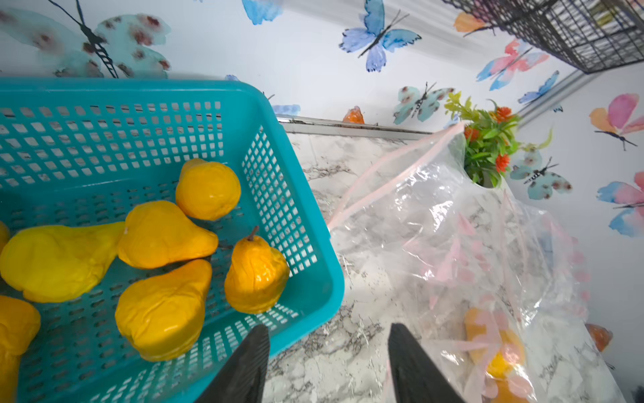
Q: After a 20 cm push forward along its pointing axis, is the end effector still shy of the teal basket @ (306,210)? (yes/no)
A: no
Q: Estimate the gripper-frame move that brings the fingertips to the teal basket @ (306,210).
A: It's 0.019 m to the left, 0.021 m down and 0.143 m forward.
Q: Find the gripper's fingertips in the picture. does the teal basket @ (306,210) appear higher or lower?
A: The teal basket @ (306,210) is higher in the picture.
